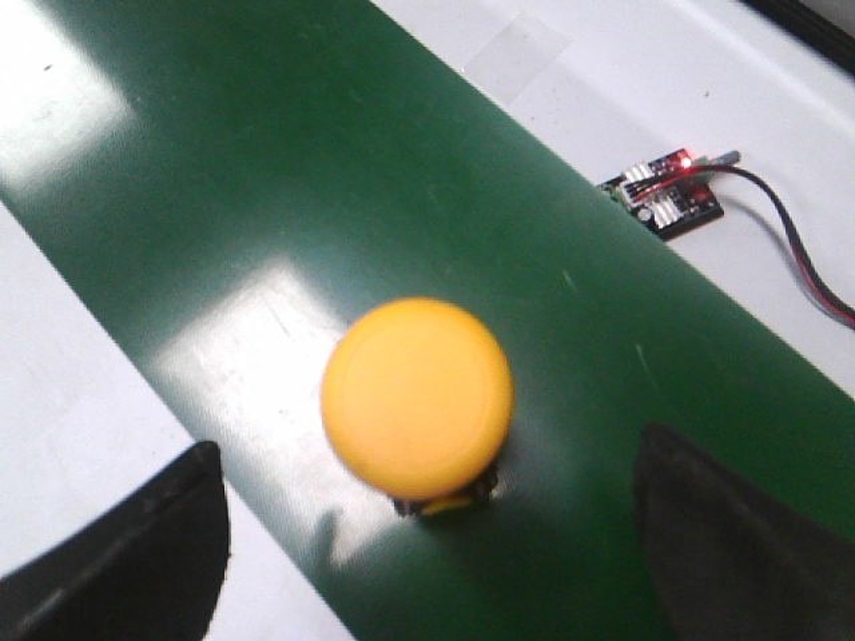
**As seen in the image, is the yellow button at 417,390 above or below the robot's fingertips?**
Above

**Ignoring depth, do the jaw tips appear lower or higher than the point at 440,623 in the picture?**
Higher

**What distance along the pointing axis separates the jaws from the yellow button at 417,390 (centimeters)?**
Approx. 2.4 centimeters

